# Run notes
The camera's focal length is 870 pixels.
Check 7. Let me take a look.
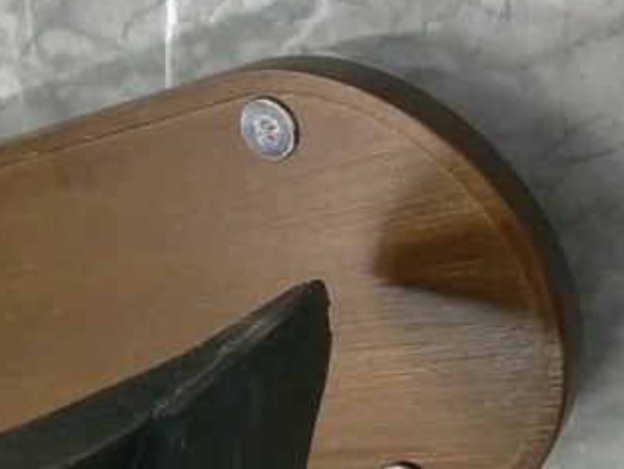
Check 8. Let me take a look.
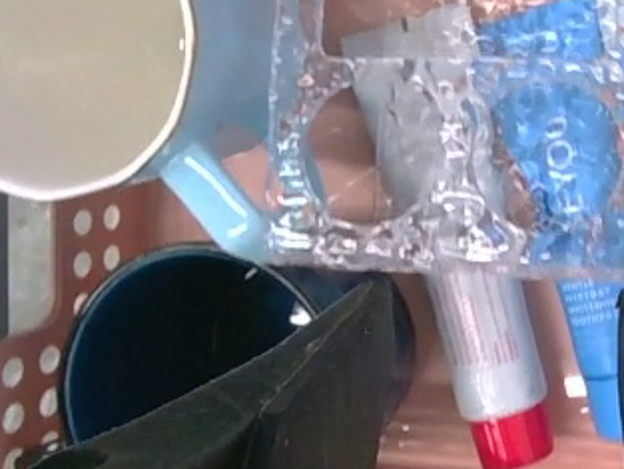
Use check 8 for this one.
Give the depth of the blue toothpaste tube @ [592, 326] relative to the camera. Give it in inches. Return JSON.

{"estimate_in": 10.9}

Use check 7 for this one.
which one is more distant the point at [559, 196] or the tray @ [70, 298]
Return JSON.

{"estimate": "tray @ [70, 298]"}

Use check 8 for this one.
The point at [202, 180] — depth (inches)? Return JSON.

{"estimate_in": 9.2}

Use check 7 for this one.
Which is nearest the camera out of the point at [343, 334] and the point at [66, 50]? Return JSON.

{"estimate": "point at [343, 334]"}

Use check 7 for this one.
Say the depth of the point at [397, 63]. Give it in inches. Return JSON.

{"estimate_in": 6.8}

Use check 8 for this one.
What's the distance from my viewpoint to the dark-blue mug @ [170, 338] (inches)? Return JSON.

{"estimate_in": 12.2}

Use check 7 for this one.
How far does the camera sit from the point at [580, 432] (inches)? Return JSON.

{"estimate_in": 7.3}

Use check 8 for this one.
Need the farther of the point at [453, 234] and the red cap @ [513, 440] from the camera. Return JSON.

{"estimate": "red cap @ [513, 440]"}

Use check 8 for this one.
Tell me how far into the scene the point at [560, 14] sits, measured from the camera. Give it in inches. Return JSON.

{"estimate_in": 11.0}

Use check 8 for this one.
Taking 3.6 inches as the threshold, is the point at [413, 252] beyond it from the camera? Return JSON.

{"estimate": true}

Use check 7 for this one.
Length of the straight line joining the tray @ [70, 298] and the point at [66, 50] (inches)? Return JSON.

{"estimate_in": 2.3}

